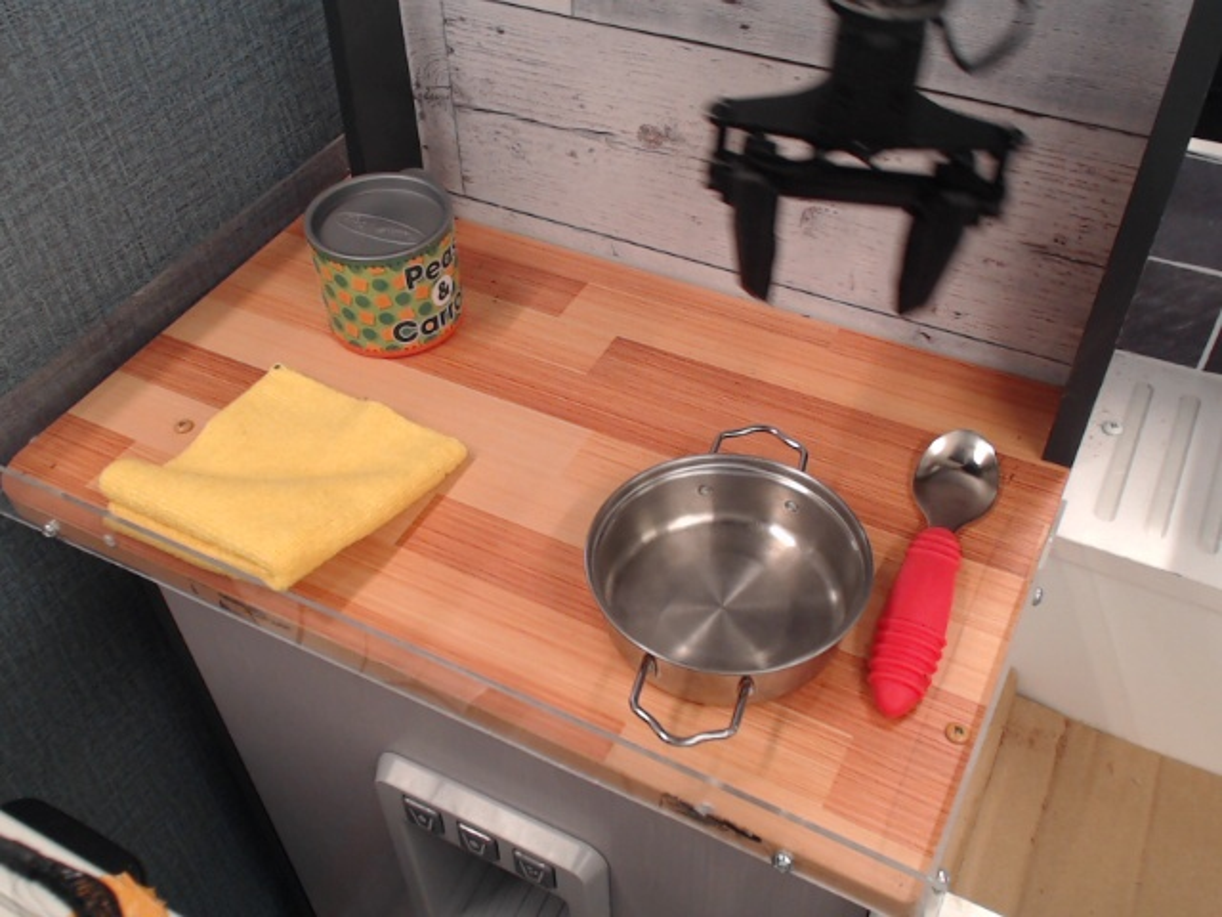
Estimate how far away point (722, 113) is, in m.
0.388
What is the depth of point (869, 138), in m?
0.376
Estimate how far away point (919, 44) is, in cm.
35.2
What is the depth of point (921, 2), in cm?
34.4
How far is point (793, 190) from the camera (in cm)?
40.1
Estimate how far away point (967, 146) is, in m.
0.376
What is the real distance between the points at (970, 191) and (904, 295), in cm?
4.9
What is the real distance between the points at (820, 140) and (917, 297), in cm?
7.0
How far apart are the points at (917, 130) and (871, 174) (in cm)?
2.2
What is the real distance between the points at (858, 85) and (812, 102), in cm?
3.2
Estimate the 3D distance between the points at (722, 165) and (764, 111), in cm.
2.3
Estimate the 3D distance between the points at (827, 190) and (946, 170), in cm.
3.9
